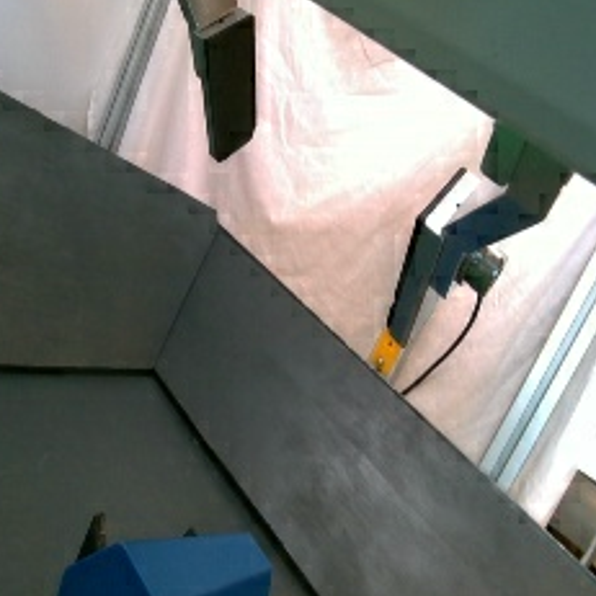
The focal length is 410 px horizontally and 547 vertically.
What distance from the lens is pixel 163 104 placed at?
2.923 ft

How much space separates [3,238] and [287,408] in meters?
0.32

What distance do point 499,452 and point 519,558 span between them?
105 millimetres

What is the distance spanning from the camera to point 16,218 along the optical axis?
0.38 meters

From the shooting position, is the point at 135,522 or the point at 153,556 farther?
the point at 135,522

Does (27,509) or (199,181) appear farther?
(199,181)

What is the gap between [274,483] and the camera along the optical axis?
1.432 feet

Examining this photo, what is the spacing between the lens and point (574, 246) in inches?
20.23

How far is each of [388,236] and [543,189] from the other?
53.4 centimetres

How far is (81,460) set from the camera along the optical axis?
13.49 inches

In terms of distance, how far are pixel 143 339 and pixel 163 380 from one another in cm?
4.7

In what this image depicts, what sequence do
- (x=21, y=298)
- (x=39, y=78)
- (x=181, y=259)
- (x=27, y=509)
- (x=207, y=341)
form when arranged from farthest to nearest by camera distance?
(x=39, y=78)
(x=181, y=259)
(x=207, y=341)
(x=21, y=298)
(x=27, y=509)

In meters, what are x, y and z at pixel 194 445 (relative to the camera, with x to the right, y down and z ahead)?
(-0.119, 0.127, 0.460)

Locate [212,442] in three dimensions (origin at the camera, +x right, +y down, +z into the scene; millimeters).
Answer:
(-98, 124, 460)

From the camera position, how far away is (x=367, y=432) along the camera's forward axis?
47.3 cm

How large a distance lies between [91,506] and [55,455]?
4.9cm

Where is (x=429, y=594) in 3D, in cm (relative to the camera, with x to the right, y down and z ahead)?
(12.5, 21.2, 38.6)

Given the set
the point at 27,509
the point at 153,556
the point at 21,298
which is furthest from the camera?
the point at 21,298

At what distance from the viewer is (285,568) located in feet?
1.30

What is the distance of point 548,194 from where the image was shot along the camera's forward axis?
8.7 cm

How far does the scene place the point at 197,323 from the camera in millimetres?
552

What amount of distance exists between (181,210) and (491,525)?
491 millimetres

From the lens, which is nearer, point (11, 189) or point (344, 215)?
point (11, 189)
